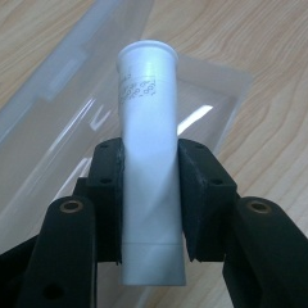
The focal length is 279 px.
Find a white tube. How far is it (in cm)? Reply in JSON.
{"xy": [148, 127], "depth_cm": 9.7}
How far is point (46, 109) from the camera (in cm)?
9.2
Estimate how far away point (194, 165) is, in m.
0.084
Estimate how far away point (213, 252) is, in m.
0.079
